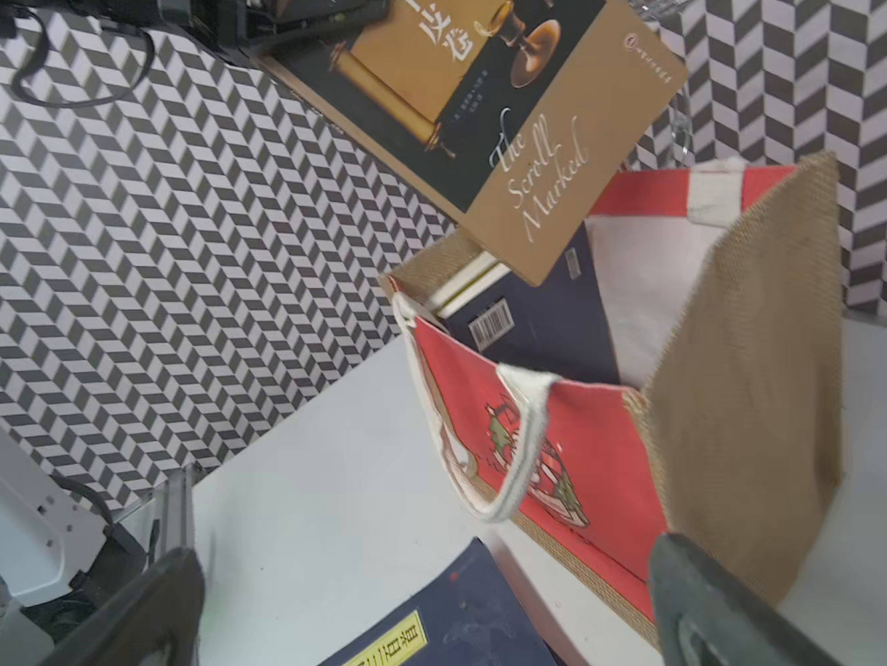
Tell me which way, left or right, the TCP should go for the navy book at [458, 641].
right
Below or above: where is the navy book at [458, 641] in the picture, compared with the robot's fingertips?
below
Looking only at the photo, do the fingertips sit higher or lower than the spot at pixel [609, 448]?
lower
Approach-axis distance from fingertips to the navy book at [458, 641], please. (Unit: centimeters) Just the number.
13.8
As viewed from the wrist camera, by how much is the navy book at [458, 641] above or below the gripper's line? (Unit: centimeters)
27.5 down
